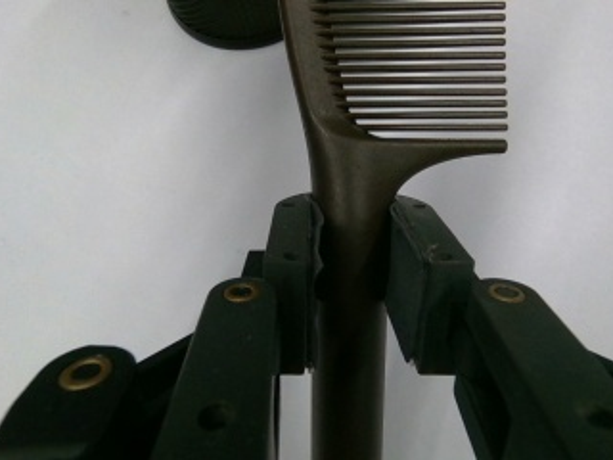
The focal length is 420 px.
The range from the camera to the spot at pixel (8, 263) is 17.9 cm.
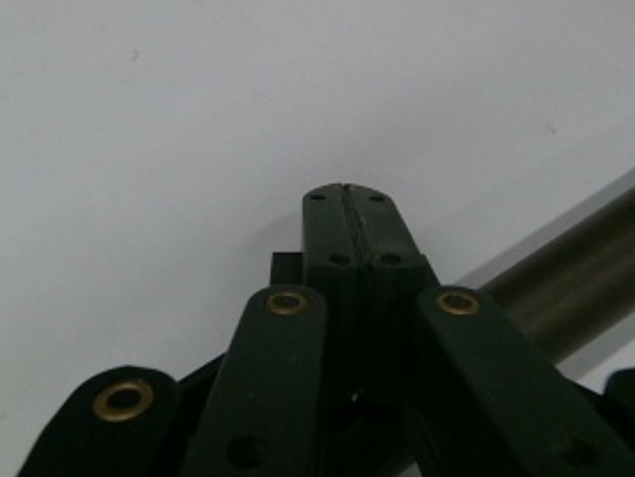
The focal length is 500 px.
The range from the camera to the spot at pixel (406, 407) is 8.1 cm.
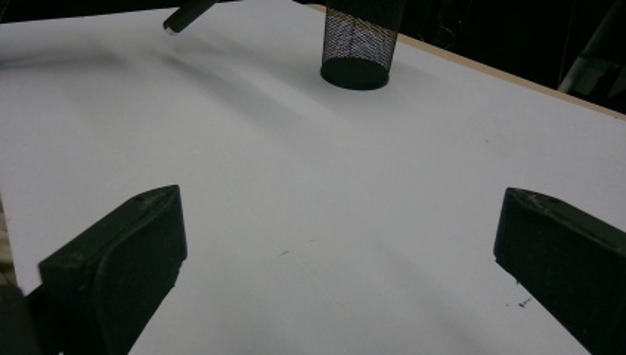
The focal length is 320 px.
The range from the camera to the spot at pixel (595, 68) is 130.7 cm.
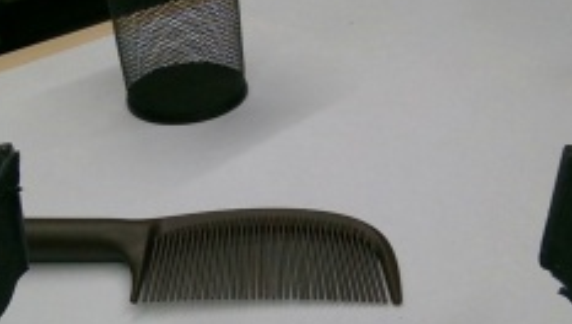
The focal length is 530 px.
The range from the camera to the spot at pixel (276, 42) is 43.8 cm.
